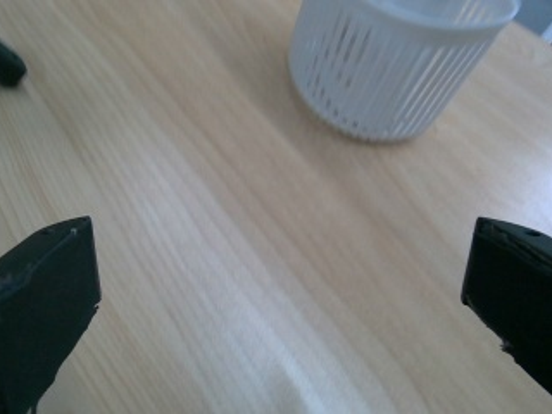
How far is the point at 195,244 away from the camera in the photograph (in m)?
0.20

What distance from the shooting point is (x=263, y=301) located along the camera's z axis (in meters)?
0.19

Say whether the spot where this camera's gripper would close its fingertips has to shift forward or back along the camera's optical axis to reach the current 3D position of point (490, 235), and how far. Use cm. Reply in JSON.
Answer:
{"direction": "back", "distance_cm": 2.9}

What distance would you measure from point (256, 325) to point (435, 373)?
0.09 metres

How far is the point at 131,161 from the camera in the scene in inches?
8.64

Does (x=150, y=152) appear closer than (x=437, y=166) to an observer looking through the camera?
Yes

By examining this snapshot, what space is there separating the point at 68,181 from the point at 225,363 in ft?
0.43

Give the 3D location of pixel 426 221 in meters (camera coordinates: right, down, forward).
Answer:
(0.091, 0.009, 0.236)

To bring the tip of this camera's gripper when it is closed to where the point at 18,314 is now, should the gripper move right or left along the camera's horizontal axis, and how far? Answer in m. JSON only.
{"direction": "left", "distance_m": 0.041}

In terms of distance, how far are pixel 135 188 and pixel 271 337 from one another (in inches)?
4.37

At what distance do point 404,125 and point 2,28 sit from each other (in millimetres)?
299

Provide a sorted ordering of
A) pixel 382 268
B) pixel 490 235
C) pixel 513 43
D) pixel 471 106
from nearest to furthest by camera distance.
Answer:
pixel 490 235 → pixel 382 268 → pixel 471 106 → pixel 513 43

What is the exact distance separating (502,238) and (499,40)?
15.07 inches

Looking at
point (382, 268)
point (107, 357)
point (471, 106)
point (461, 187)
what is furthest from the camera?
point (471, 106)

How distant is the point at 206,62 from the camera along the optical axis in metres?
0.28

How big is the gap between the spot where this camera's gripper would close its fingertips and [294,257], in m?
0.10

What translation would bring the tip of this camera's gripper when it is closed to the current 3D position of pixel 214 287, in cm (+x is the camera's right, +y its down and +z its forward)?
(-3.1, 3.4, 7.4)

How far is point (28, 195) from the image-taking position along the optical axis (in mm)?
195

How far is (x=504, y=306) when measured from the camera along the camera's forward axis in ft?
0.27

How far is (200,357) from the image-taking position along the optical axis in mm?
168

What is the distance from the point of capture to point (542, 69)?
14.23 inches

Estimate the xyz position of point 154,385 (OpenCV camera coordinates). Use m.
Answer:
(-0.053, 0.077, 0.158)

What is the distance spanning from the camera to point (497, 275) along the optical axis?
0.269 feet

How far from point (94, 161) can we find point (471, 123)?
274 mm

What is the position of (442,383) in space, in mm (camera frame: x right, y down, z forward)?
(78, 84, 184)

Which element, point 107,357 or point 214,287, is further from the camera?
point 214,287

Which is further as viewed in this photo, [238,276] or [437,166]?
[437,166]
